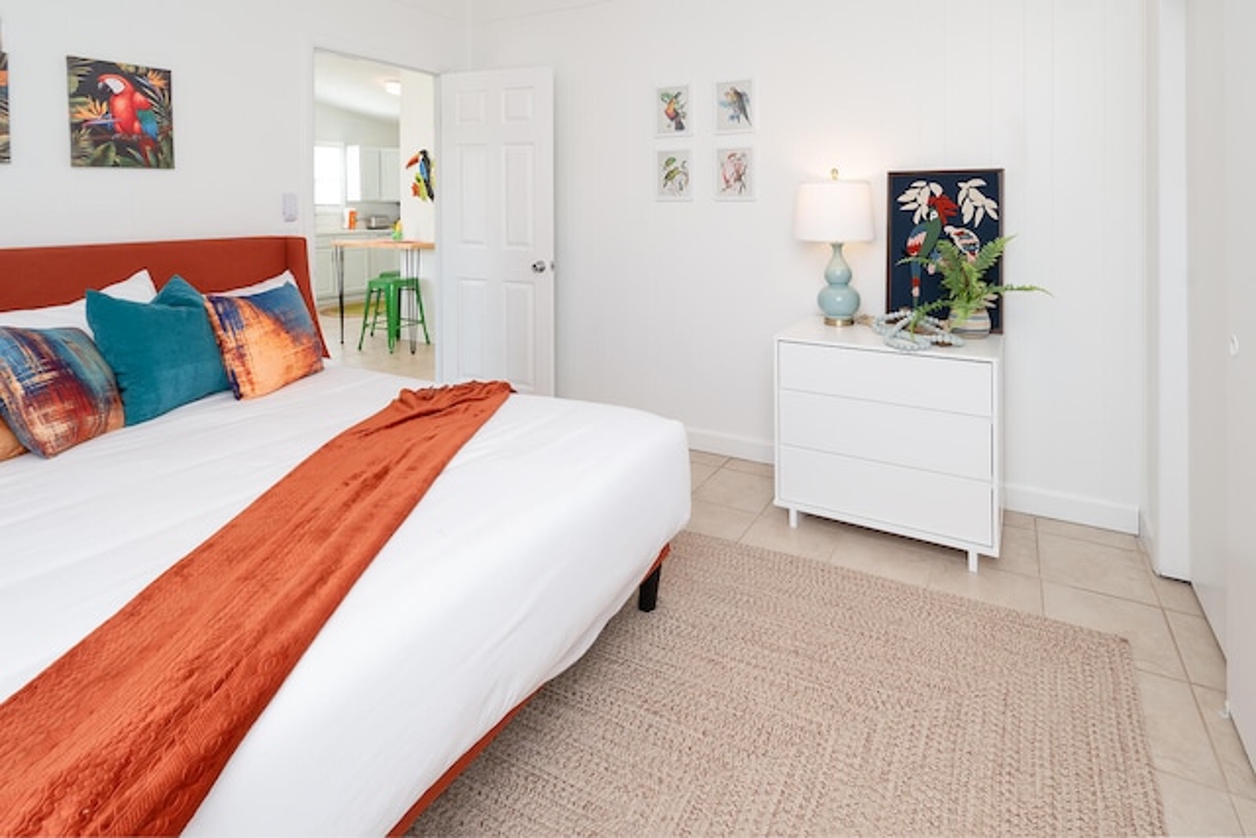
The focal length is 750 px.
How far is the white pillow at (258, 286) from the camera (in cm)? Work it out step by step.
Endpoints: (215, 293), (295, 278)
Physical size ~ 33.3 cm
Apparent size = sqrt((295 - 215)**2 + (293 - 278)**2) = 81 px
Distance from the camera = focal length * physical size / apparent size = 750 * 33.3 / 81 = 308.3 cm
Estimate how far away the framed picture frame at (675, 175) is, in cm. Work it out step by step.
Endpoints: (673, 150), (673, 200)
Physical size ~ 26.2 cm
Apparent size = 200 - 150 = 50 px
Distance from the camera = focal length * physical size / apparent size = 750 * 26.2 / 50 = 393.0 cm
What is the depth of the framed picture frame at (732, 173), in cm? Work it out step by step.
Endpoints: (735, 147), (735, 200)
Physical size ~ 26.2 cm
Apparent size = 200 - 147 = 53 px
Distance from the camera = focal length * physical size / apparent size = 750 * 26.2 / 53 = 370.8 cm
